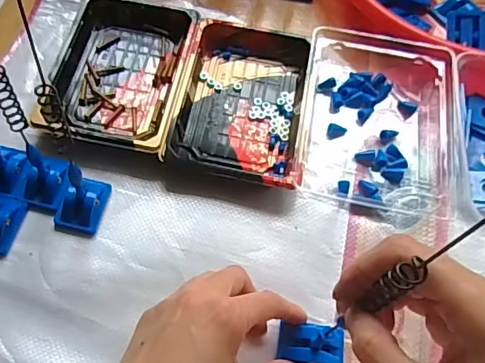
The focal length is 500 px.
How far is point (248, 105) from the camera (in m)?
0.42
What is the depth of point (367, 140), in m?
0.40
